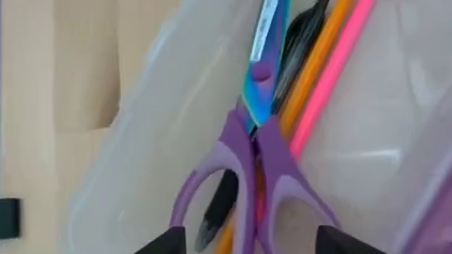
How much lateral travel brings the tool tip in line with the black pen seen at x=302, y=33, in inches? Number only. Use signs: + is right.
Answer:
1.2
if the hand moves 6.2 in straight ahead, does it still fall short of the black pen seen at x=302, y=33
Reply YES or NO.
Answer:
NO
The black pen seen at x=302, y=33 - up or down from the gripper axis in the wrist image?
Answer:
up
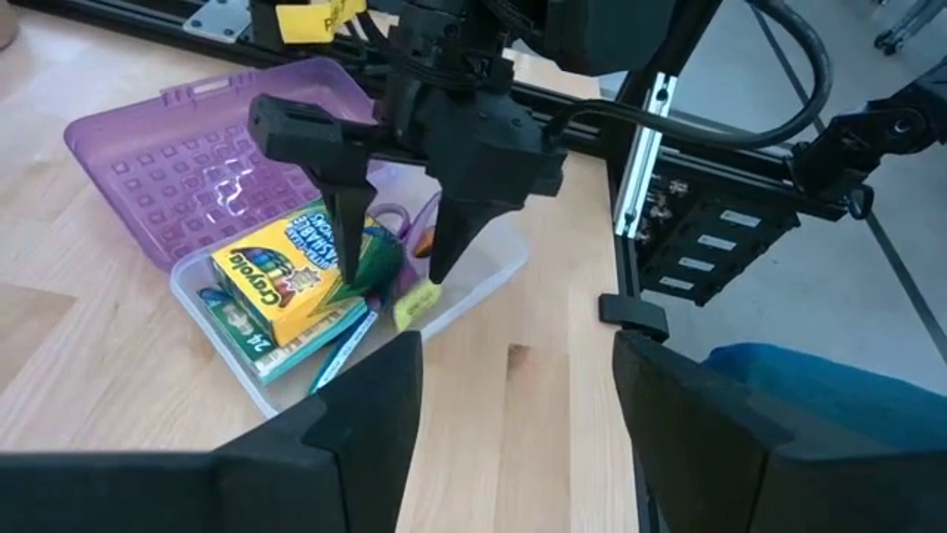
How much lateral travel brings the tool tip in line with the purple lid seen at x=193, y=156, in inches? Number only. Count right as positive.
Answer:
-9.0
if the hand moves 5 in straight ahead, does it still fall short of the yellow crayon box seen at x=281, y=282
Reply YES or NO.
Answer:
YES
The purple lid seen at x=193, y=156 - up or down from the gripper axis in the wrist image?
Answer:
up
